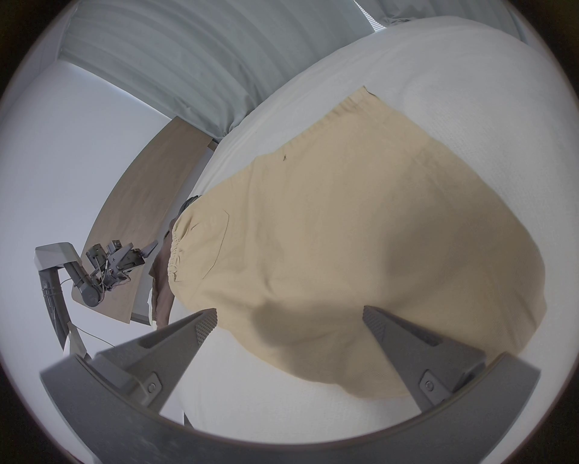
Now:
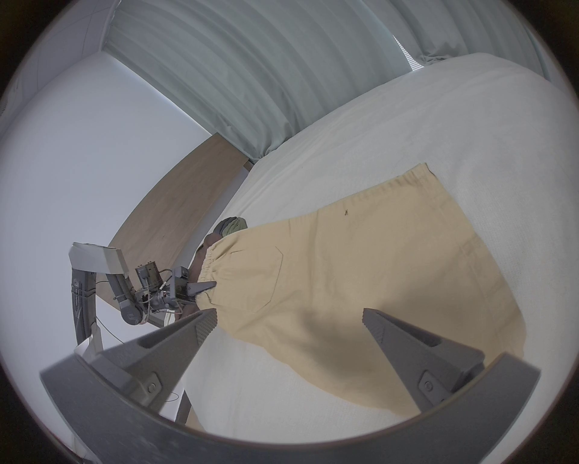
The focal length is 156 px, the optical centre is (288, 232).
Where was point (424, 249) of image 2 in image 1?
[366, 170]
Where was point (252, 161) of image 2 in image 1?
[217, 140]
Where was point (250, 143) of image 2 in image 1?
[212, 122]
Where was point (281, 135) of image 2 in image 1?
[243, 109]
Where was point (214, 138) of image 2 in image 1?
[174, 122]
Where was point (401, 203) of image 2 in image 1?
[341, 133]
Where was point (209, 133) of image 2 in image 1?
[169, 118]
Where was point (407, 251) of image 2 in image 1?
[346, 177]
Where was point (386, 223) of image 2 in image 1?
[323, 155]
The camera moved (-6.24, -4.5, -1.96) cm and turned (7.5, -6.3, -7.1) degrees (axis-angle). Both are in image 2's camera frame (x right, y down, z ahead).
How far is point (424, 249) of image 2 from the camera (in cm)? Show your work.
In image 1: (366, 170)
Lens distortion: too large to triangulate
Estimated depth ≈ 13.4 cm
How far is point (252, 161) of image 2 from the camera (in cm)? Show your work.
In image 1: (217, 140)
Lens distortion: too large to triangulate
Estimated depth ≈ 137.1 cm
